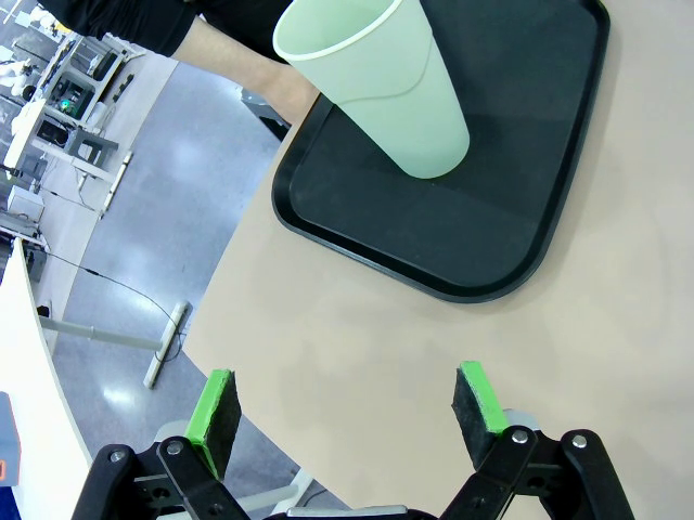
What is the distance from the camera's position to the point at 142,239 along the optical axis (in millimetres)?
2166

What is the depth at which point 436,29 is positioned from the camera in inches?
13.84

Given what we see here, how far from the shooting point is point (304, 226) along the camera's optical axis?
0.352 meters

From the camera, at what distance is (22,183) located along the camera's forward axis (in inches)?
138.82

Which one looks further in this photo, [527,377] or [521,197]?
[521,197]

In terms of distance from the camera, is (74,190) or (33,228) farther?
(33,228)

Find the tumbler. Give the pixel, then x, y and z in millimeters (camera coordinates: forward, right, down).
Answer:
(381, 87), at (203, 19, -100)

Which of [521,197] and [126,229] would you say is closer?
[521,197]

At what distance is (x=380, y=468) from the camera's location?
0.264 meters

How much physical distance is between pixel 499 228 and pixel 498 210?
1.4cm

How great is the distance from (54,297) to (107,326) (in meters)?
1.312

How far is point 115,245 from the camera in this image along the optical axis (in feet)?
7.722

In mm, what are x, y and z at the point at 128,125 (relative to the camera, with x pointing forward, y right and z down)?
(2871, -1872, -1215)

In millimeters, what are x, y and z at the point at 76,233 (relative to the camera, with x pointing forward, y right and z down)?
(2862, -2355, -287)

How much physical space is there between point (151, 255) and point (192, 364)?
30.49 inches

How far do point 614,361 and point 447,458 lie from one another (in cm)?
13.0

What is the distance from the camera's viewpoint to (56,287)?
2.860 meters

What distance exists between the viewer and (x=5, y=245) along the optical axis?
3.000m
